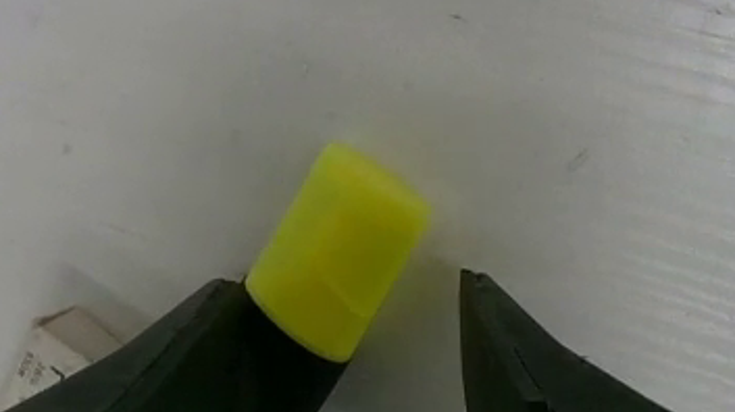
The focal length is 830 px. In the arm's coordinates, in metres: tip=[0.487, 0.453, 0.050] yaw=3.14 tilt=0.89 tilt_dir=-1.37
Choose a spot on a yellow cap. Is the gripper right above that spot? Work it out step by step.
Yellow cap: pixel (350, 227)
Going straight down, the gripper lands at: (352, 293)
Offset right in the image ~ 0.000 m
Offset up in the image ~ 0.012 m
Image right, in the arm's axes = (cos(yaw), sin(yaw)) = (cos(3.14), sin(3.14)) = (-1.000, 0.002)
Image up, in the arm's axes = (-sin(yaw), cos(yaw)) = (-0.002, -1.000)
Move = offset right * image right + offset up * image up = 0.000 * (-1.000, 0.002) + 0.012 * (-0.002, -1.000) = (0.000, -0.012) m
New position = tip + move = (0.487, 0.453) + (0.000, -0.012) = (0.487, 0.441) m
Length of the move = sqrt(0.000**2 + (-0.012)**2) = 0.012 m
Lined up (within 0.02 m)? 0.012 < 0.02, so yes
